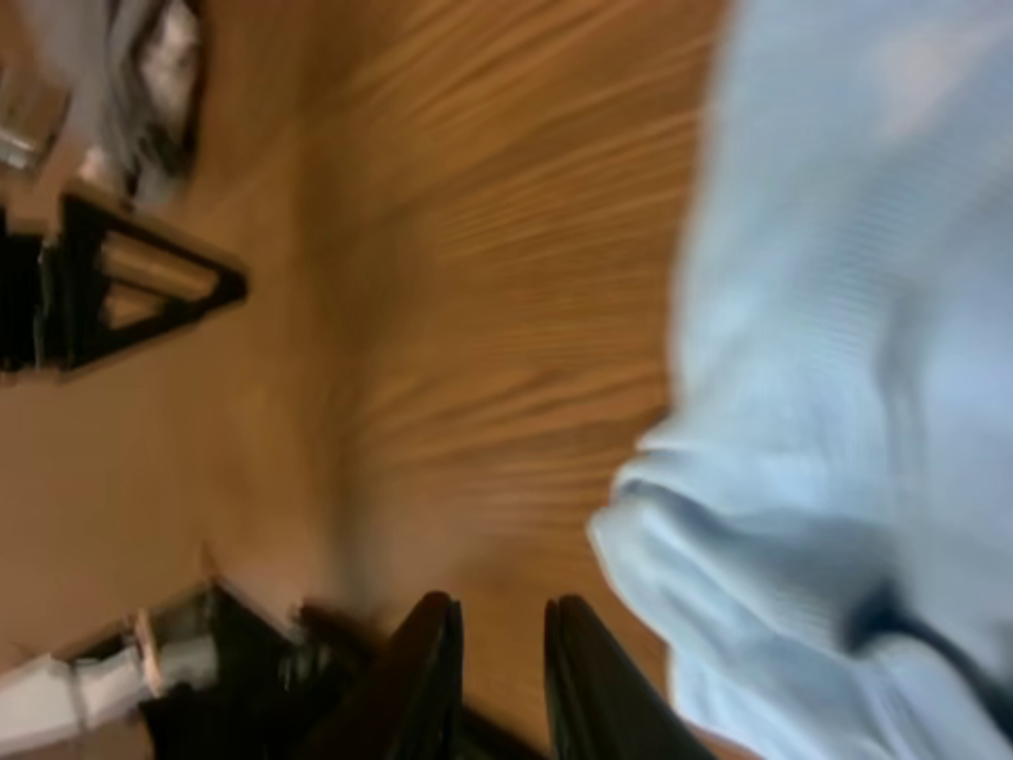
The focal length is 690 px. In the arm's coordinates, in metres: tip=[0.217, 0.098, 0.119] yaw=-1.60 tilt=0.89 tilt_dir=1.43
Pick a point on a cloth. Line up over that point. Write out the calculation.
Cloth: at (916, 444)
Spot straight below the gripper: (906, 404)
Gap right in the image ≈ 0.004 m
Gap up in the image ≈ -0.010 m
Image right, in the arm's axes = (cos(yaw), sin(yaw)) = (cos(-1.60), sin(-1.60)) = (-0.029, -1.000)
Image up, in the arm's axes = (-sin(yaw), cos(yaw)) = (1.000, -0.029)
Move = gap right × image right + gap up × image up = 0.004 × (-0.029, -1.000) + (-0.010) × (1.000, -0.029) = (-0.010, -0.004) m
Goal = tip + move = (0.217, 0.098) + (-0.010, -0.004) = (0.207, 0.094) m
Length of the move = √((-0.010)² + (-0.004)²) = 0.011 m
Already lined up (within 0.02 m)? 0.011 < 0.02, so yes
